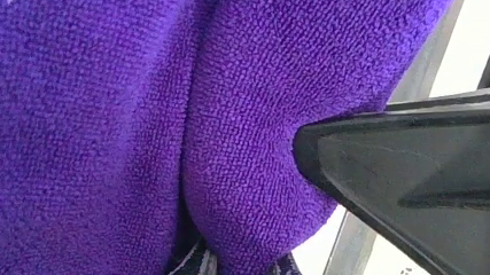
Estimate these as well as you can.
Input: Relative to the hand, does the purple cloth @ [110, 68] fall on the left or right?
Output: Left.
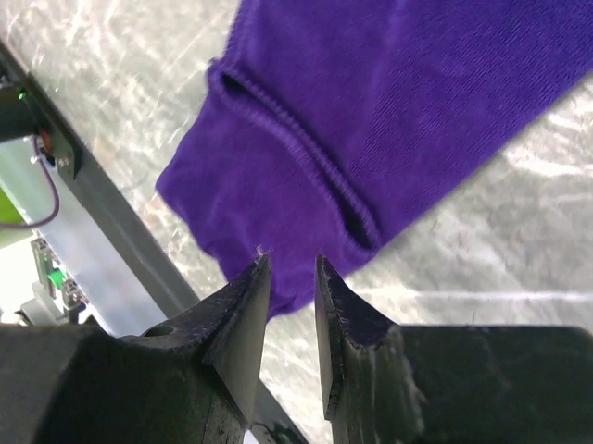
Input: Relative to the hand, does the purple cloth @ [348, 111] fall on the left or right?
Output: Right.
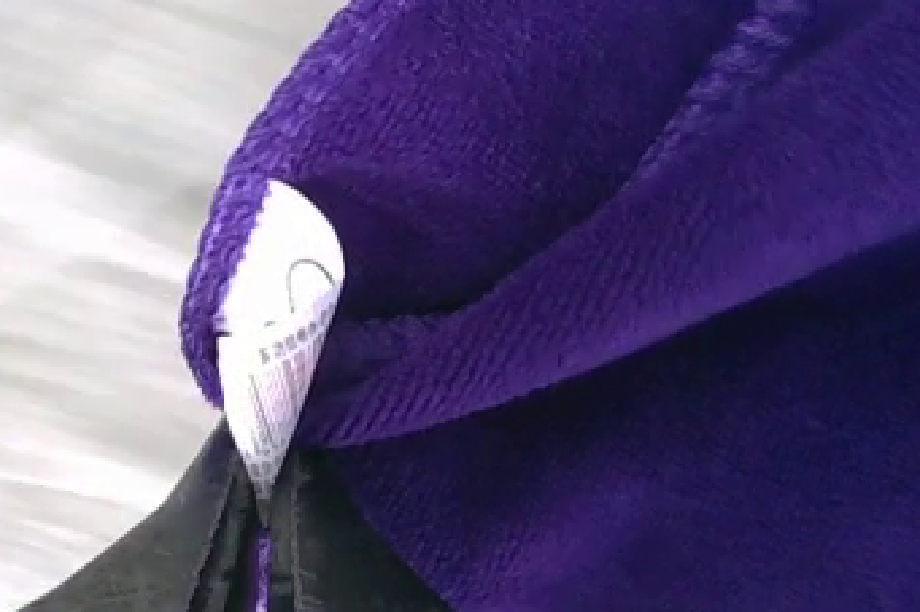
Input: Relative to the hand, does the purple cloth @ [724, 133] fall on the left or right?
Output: Right.
